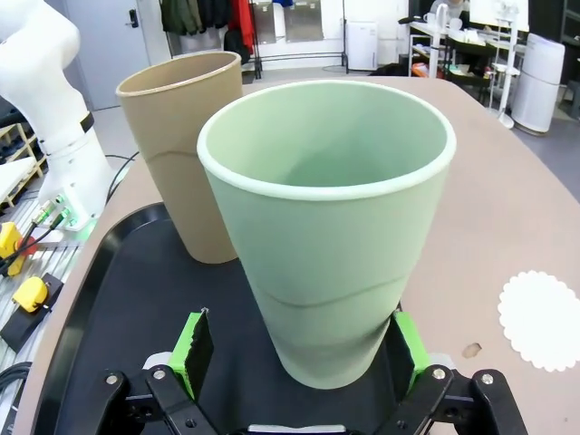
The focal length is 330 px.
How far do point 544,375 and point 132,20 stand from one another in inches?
136.23

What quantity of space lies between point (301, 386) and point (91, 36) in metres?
3.647

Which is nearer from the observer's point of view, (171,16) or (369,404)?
(369,404)

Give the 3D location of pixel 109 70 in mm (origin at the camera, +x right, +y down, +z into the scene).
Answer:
(-1752, -1613, 2802)

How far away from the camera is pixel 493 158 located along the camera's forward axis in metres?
0.314

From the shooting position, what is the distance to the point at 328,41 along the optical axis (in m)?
2.961

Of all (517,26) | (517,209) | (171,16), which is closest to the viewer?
(517,209)

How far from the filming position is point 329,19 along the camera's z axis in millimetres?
2799

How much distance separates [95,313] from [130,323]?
0.148 feet

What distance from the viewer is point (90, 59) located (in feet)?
8.867

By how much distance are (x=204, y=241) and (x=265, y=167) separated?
132 mm

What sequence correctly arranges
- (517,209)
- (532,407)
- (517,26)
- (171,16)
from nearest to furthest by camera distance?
1. (532,407)
2. (517,209)
3. (517,26)
4. (171,16)

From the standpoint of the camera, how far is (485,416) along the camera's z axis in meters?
0.068

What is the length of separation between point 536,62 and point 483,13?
577 millimetres

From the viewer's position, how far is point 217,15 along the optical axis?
8.508 ft

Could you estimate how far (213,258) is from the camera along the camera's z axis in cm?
25.9

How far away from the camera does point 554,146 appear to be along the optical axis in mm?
1871

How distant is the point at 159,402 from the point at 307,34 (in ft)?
11.428

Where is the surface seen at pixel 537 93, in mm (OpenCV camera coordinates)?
(2068, -1075, 1908)

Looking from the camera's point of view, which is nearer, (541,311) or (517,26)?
(541,311)

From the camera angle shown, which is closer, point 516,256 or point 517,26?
point 516,256

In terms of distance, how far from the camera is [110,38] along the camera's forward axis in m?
2.566

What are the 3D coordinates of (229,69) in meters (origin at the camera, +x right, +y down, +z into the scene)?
(-0.029, -0.092, 0.176)
